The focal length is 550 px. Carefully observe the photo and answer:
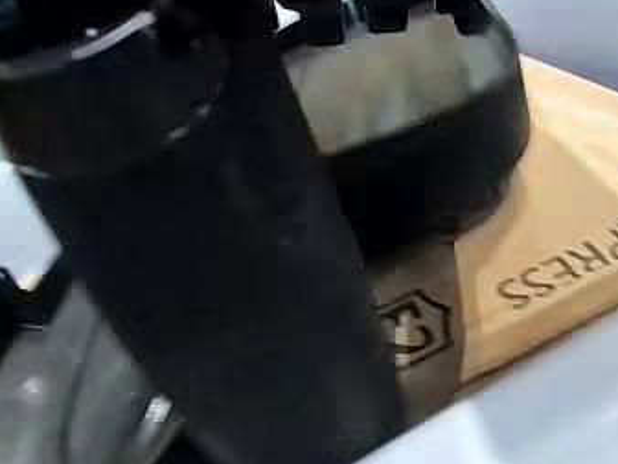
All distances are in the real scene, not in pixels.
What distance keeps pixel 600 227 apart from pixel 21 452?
0.190 meters

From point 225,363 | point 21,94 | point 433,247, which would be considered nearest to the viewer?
point 21,94

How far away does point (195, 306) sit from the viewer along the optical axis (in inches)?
2.61

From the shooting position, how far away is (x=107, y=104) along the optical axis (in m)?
0.053

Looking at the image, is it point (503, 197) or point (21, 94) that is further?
point (503, 197)

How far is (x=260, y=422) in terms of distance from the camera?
8.0 cm

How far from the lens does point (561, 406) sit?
0.057 meters

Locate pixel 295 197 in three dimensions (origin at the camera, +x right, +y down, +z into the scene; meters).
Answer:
(-0.002, -0.004, 0.065)

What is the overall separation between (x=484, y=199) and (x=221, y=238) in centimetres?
7.9

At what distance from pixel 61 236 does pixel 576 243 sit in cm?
9.3

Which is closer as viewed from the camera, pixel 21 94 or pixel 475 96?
pixel 21 94

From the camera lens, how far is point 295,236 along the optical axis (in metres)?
0.066

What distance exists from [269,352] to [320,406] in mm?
13

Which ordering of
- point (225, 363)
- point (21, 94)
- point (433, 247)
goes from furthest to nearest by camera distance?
point (433, 247) → point (225, 363) → point (21, 94)

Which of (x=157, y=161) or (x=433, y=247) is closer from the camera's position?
(x=157, y=161)

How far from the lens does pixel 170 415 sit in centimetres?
13.1

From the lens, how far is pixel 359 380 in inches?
3.22

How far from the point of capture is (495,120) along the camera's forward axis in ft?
0.400

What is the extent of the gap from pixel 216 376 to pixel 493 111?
0.281 feet

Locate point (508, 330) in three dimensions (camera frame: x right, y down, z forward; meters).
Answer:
(0.036, 0.017, 0.100)

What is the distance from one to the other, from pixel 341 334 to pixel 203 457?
0.241 feet

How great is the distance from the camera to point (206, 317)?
0.067 m

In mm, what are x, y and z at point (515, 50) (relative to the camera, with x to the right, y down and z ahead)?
(50, -44, 129)
